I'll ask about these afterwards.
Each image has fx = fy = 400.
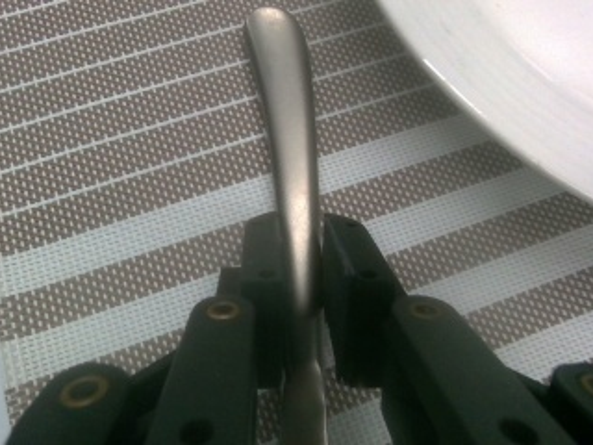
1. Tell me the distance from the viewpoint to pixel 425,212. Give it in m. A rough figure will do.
Depth: 0.12 metres.
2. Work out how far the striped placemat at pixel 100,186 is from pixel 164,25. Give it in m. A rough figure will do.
The distance is about 0.06 metres.
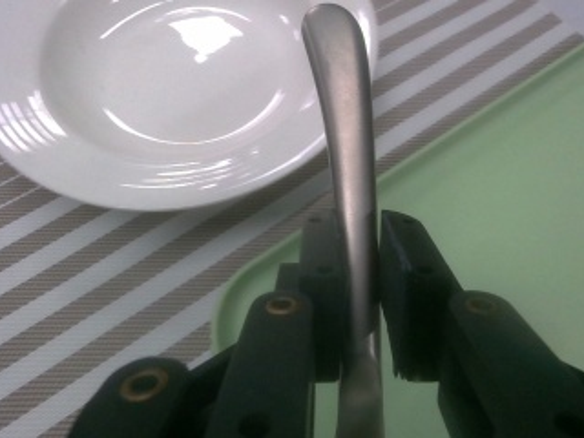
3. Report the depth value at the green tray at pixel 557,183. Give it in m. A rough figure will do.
Around 0.21 metres.
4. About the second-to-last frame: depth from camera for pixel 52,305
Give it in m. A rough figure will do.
Around 0.10 metres.
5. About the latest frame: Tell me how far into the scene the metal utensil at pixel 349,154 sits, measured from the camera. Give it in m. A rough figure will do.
It's 0.10 metres away.
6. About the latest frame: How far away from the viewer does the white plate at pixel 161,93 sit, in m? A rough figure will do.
Roughly 0.23 metres from the viewpoint.
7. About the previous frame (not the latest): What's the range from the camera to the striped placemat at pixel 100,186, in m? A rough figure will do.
0.11 metres, roughly.
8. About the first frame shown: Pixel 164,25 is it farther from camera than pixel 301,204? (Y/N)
Y
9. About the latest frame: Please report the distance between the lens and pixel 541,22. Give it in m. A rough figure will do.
Its depth is about 0.25 metres.
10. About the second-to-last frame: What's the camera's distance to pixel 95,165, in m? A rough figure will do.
Depth: 0.11 metres.
